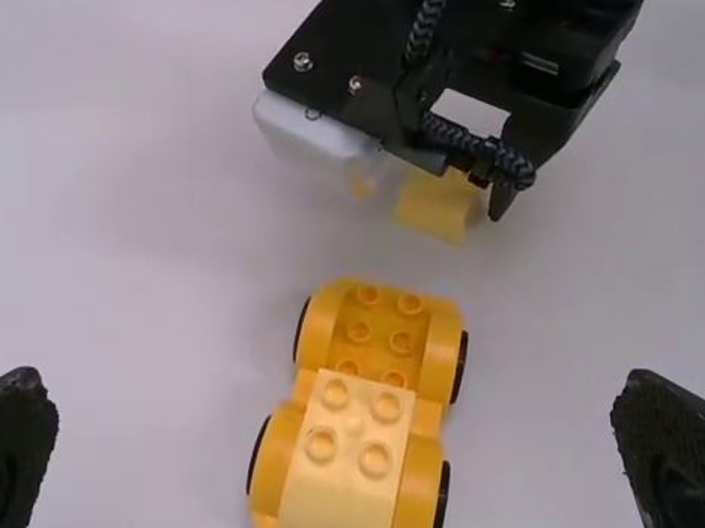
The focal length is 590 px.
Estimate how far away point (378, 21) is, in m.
0.179
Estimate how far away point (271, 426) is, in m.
0.182
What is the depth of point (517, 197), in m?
0.285
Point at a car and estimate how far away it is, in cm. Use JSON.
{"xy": [397, 339], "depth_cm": 21.4}
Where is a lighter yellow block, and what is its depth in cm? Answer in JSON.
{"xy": [347, 462], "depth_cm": 16.9}
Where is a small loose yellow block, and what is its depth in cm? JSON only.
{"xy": [435, 206], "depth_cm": 26.1}
